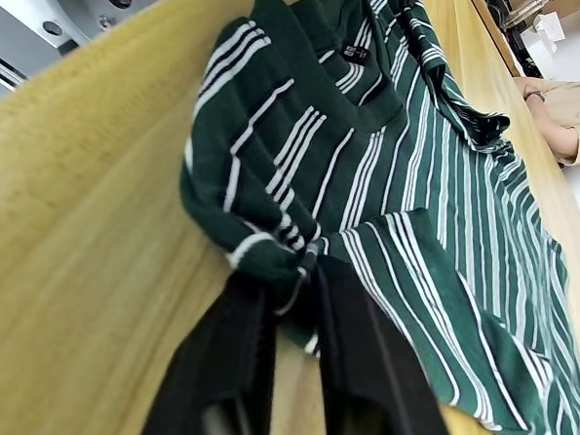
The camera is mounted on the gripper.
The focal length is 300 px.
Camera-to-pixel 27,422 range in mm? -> 56 millimeters
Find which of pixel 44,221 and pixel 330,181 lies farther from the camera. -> pixel 330,181
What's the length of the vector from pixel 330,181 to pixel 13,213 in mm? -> 107 millimeters
